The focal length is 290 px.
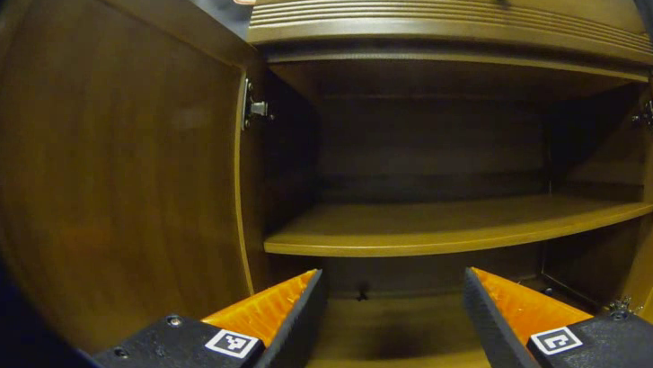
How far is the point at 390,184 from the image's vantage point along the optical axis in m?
0.565

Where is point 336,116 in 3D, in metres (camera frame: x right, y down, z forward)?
(0.017, -0.150, 0.552)

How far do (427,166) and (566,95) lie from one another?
31.6 centimetres

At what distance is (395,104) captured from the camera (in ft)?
1.726

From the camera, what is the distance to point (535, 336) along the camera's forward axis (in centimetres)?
6.3

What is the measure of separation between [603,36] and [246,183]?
0.436m

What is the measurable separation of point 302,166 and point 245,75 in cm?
23.6

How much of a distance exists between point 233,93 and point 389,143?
1.250 ft

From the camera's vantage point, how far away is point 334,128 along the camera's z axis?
1.832 ft

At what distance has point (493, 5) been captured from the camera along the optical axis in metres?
0.199

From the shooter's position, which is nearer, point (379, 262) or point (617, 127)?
point (617, 127)

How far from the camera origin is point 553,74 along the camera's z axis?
8.92 inches

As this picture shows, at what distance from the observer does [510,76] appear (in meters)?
0.270

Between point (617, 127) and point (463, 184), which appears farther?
point (463, 184)

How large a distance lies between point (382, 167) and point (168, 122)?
1.487 feet

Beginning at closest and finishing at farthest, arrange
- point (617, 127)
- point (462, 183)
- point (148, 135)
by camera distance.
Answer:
1. point (148, 135)
2. point (617, 127)
3. point (462, 183)

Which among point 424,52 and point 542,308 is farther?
point 424,52

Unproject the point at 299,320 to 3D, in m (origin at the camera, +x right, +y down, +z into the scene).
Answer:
(-0.015, 0.069, 0.115)

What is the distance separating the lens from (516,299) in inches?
3.95

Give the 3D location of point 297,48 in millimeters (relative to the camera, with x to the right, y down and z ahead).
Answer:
(-34, -146, 249)

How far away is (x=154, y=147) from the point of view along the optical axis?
5.99 inches

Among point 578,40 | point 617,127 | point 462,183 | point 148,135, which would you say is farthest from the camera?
point 462,183

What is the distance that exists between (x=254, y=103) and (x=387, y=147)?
1.158ft
